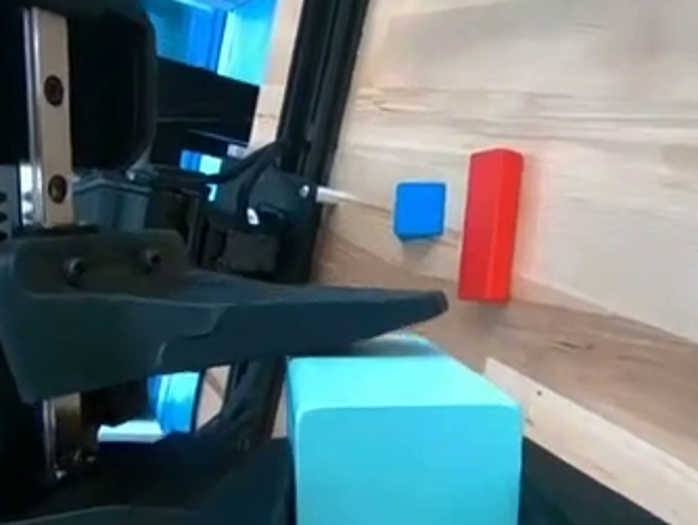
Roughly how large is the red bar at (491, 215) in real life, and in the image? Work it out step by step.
True size: about 7.6 cm
Edge pixels: (483, 299), (498, 149)
Size in the image = sqrt((498 - 483)^2 + (299 - 149)^2) = 151 px
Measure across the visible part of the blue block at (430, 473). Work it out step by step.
True size: about 3.0 cm
Edge pixels: (296, 481), (519, 468)
Size in the image = sqrt((519 - 296)^2 + (481 - 468)^2) = 223 px
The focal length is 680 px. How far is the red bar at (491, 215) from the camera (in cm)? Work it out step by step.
Depth = focal length * true size / size in the image = 680 * 7.6 / 151 = 34.2 cm
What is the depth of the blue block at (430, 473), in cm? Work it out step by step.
Depth = focal length * true size / size in the image = 680 * 3.0 / 223 = 9.1 cm
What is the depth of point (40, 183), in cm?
14.8
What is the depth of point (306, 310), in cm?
13.5
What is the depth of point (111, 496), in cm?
15.1
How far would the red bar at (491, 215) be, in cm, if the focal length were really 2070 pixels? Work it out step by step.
Depth = focal length * true size / size in the image = 2070 * 7.6 / 151 = 104.2 cm
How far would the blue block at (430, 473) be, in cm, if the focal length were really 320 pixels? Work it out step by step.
Depth = focal length * true size / size in the image = 320 * 3.0 / 223 = 4.3 cm
